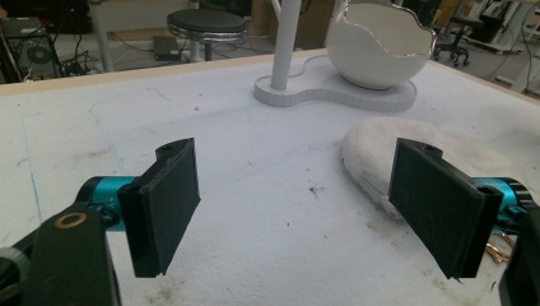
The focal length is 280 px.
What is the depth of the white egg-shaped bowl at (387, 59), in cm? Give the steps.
Physical size ≈ 12.9 cm
Edges: (328, 29), (426, 61)
Size in pixels = √((426 − 328)² + (61 − 29)²) = 103 px
Distance = focal length × physical size / size in pixels = 280 × 12.9 / 103 = 35.1 cm
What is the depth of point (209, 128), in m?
0.27
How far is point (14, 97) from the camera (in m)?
0.27
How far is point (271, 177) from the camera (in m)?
0.23
